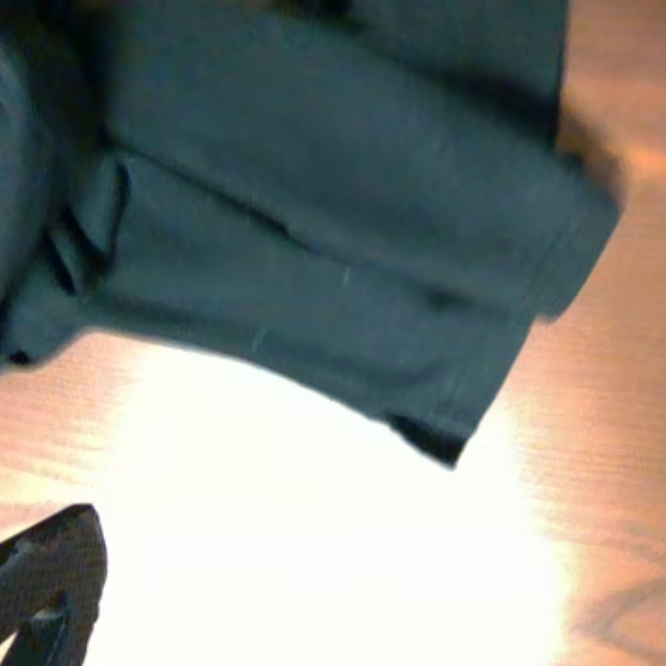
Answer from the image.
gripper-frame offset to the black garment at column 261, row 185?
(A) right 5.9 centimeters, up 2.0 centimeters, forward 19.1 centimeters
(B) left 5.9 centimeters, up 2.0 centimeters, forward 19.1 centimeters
(B)
